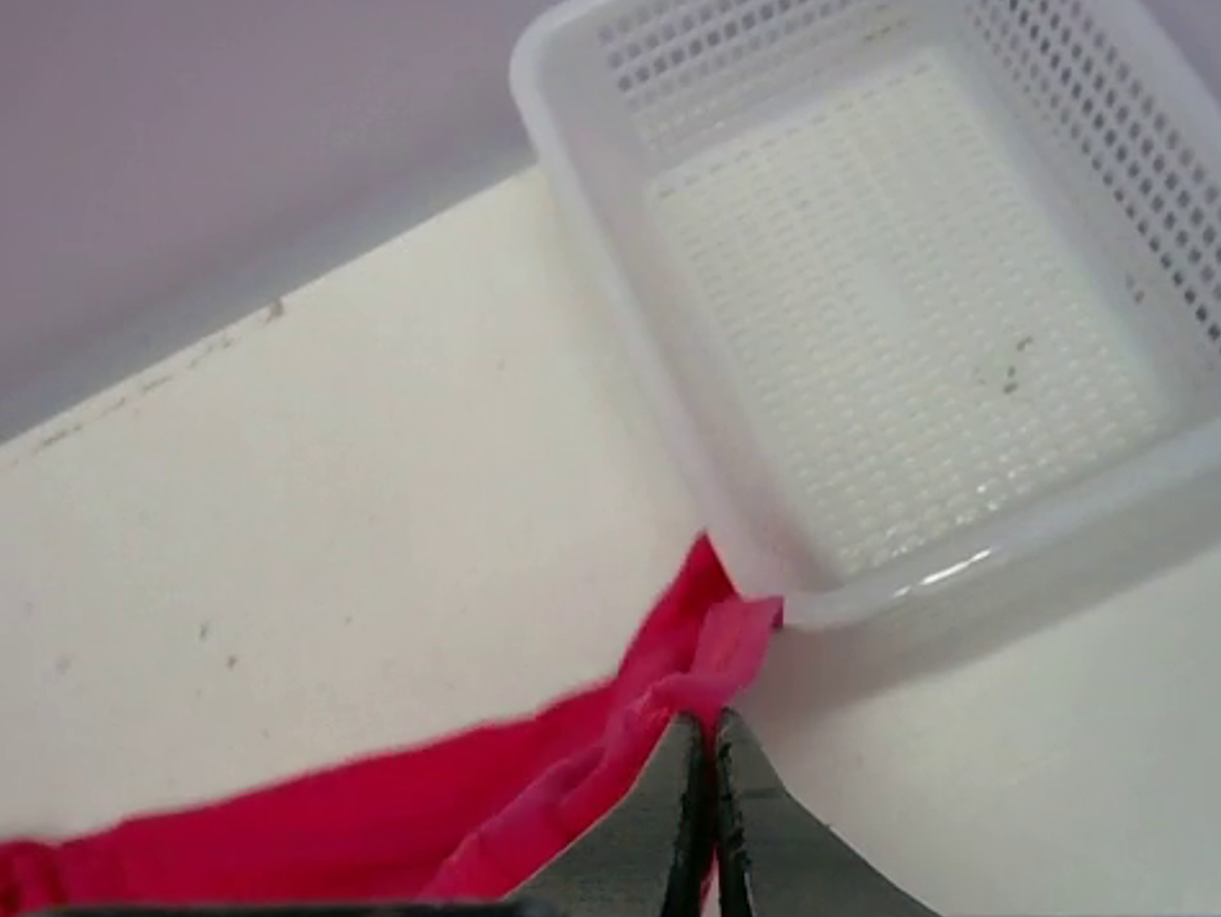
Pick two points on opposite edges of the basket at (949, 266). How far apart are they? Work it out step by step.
Actual span: about 26.5 cm
Edges: (631, 350), (1202, 87)
Span in the image = sqrt((1202 - 631)^2 + (350 - 87)^2) = 629 px
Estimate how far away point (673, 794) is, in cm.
11.1
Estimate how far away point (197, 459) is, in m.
0.590
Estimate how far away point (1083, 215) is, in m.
0.511
